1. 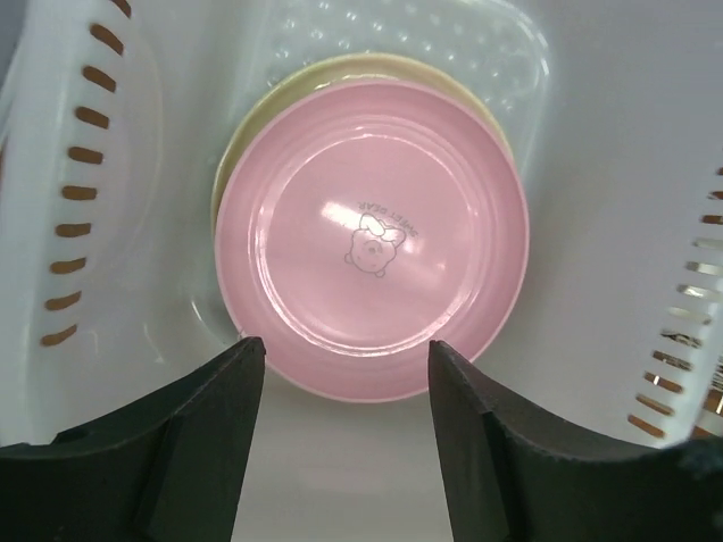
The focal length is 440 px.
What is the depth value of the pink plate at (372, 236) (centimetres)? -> 29.5 centimeters
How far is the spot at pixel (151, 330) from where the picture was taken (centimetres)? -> 28.0 centimeters
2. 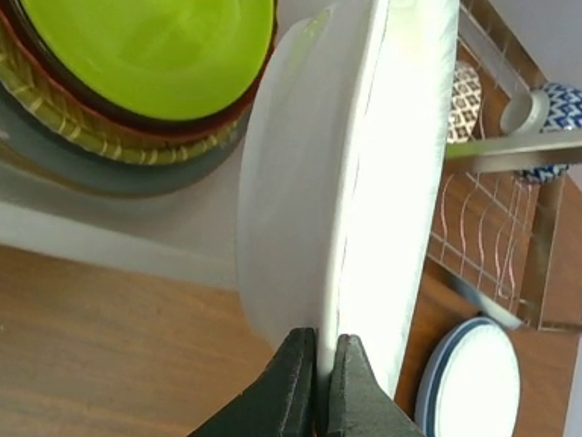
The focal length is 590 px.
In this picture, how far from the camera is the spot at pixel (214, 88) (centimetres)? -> 33.3 centimeters
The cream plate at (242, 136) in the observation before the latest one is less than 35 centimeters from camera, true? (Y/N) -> Y
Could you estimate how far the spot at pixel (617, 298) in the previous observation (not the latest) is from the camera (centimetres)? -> 24.4 centimeters
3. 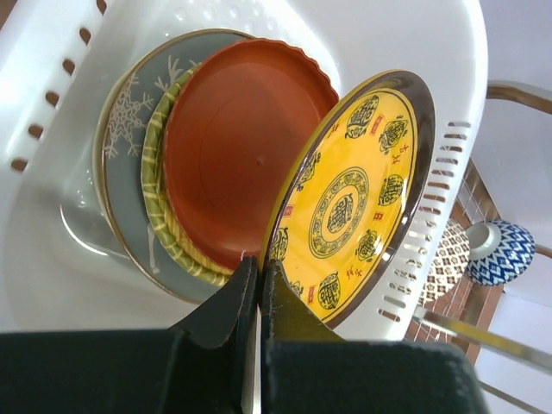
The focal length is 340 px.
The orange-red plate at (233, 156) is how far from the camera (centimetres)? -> 24.7 centimeters
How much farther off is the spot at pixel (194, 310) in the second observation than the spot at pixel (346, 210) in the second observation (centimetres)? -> 29.9 centimeters
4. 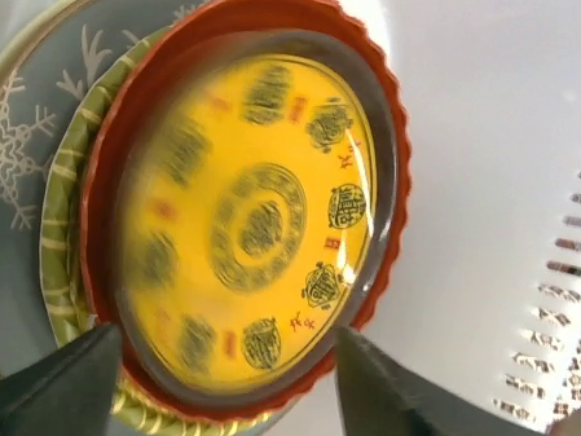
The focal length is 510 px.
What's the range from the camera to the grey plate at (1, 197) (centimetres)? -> 15.2 centimeters
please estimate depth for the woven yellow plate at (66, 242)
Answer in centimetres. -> 15.3 centimeters
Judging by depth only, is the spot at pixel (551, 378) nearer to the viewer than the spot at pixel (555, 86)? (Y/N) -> Y
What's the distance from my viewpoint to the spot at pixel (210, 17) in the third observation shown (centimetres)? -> 27.8 centimeters
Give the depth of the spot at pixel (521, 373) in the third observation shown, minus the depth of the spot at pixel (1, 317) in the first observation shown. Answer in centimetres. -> 69.9 centimeters
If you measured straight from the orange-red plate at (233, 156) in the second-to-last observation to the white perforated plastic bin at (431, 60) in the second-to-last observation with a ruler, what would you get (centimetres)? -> 20.0 centimeters
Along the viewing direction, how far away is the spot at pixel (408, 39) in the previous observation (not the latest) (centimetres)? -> 29.4 centimeters
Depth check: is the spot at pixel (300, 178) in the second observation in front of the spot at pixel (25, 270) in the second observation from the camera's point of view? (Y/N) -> Y
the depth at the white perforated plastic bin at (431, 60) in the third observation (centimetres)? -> 29.8 centimeters
